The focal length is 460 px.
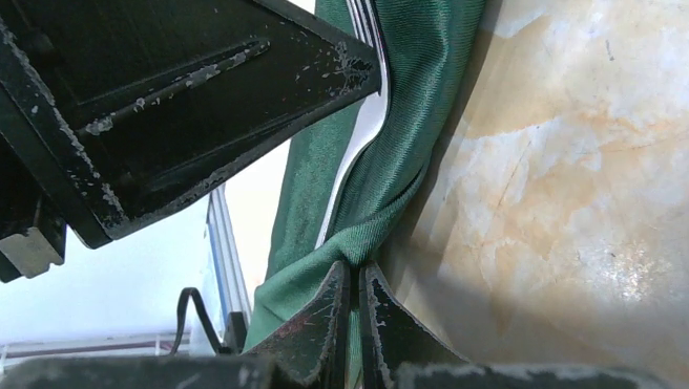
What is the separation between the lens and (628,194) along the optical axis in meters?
0.080

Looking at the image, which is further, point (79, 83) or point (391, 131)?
point (391, 131)

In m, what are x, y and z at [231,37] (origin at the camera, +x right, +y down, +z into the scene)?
(-0.027, -0.038, 0.111)

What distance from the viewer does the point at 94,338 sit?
2.032ft

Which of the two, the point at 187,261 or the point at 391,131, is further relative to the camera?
the point at 187,261

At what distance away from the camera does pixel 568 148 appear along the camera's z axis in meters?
0.093

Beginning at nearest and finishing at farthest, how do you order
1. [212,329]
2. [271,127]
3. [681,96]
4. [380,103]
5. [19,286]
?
[681,96] < [271,127] < [380,103] < [212,329] < [19,286]

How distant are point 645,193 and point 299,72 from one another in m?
0.086

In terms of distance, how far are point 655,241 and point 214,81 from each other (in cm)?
9.9

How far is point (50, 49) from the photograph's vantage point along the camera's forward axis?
9.2 cm

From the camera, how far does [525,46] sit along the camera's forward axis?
10.6 centimetres

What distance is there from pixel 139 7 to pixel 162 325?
0.631 m

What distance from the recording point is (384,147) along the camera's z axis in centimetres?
14.5

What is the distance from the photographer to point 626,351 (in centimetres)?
7.9

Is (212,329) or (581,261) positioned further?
(212,329)

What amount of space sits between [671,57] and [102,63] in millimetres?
108

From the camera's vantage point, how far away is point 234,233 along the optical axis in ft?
1.408

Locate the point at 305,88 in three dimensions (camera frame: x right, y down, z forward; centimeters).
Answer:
(-1.0, -2.9, 12.5)

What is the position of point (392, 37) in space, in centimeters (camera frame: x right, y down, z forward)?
(1.4, -4.7, 13.5)

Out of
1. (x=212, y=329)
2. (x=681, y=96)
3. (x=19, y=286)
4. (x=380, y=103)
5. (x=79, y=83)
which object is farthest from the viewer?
(x=19, y=286)

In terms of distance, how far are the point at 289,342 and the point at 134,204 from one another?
0.051 meters

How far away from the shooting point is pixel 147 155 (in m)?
0.107

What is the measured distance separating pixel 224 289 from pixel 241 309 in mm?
67
